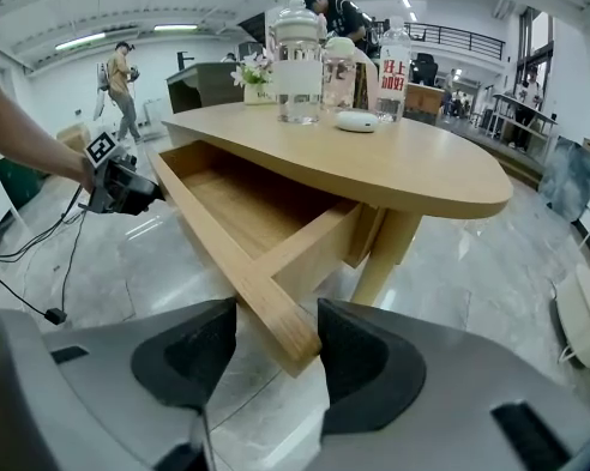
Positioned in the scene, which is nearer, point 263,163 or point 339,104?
point 263,163

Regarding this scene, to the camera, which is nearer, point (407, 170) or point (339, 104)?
point (407, 170)

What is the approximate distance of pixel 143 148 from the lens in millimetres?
1852

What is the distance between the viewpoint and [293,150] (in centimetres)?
15.2

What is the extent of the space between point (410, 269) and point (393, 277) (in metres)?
0.09

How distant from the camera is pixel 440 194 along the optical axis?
0.10 metres

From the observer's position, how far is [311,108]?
0.816 feet

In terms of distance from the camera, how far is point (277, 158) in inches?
5.57

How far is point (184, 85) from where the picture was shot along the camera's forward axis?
50.11 inches

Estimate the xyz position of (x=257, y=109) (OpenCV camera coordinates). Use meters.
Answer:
(-0.102, -0.351, 0.427)

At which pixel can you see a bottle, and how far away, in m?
[302,48], 0.182 m

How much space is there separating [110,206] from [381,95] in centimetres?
61.4

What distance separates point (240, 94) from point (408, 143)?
1.60m

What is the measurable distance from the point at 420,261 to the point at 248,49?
617.4 cm

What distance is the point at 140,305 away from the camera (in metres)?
0.46

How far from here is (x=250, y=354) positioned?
0.42 meters

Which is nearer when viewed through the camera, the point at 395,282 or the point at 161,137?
the point at 395,282

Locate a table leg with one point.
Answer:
(385, 259)

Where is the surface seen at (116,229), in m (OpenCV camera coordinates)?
(-0.910, -0.005, 0.689)
